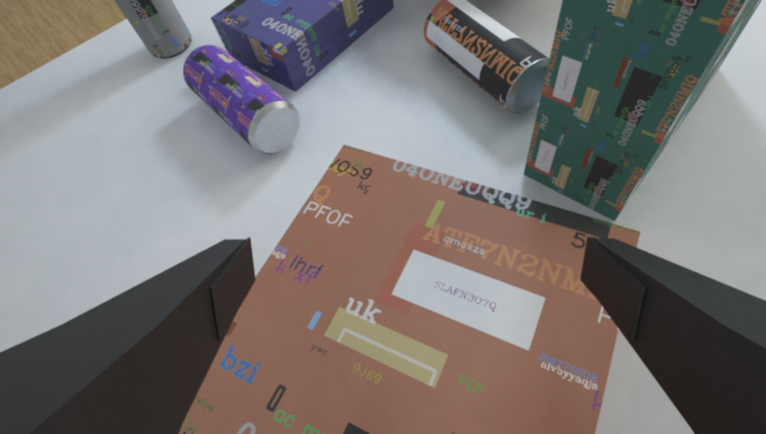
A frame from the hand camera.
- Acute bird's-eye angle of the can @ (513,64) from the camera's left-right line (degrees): 59
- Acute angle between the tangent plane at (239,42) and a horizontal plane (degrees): 90
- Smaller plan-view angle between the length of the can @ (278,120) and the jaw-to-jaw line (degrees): 48
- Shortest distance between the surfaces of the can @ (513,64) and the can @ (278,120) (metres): 0.152
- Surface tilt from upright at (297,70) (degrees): 0
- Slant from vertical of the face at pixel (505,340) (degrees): 90
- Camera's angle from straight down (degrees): 33
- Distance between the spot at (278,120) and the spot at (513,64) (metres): 0.206
